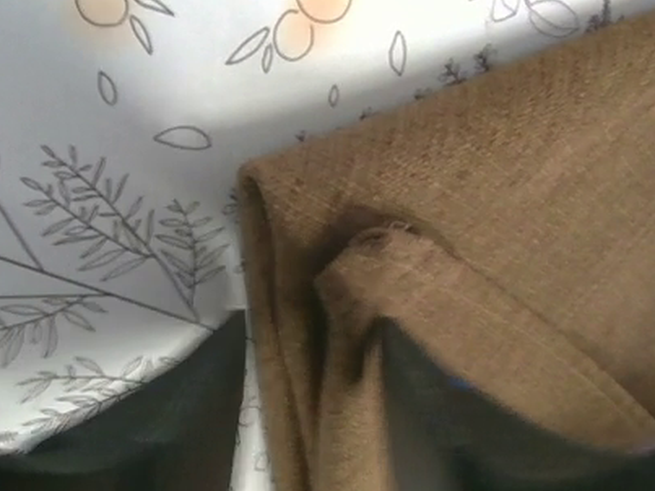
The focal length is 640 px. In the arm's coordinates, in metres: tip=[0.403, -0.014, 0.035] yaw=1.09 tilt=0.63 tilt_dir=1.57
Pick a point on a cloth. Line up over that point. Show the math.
Cloth: at (555, 217)
Going straight down, the gripper lands at: (311, 328)
Error right in the image ≈ 0.091 m
Error up in the image ≈ -0.002 m
Image right, in the arm's axes = (cos(yaw), sin(yaw)) = (cos(1.09), sin(1.09)) = (0.462, 0.887)
Image up, in the arm's axes = (-sin(yaw), cos(yaw)) = (-0.887, 0.462)
Move = error right * image right + error up * image up = 0.091 * (0.462, 0.887) + (-0.002) * (-0.887, 0.462) = (0.044, 0.080) m
Goal = tip + move = (0.403, -0.014) + (0.044, 0.080) = (0.447, 0.066) m
Length of the move = sqrt(0.044^2 + 0.080^2) = 0.091 m
Lined up before the move (within 0.02 m)? 0.091 >= 0.02, so no
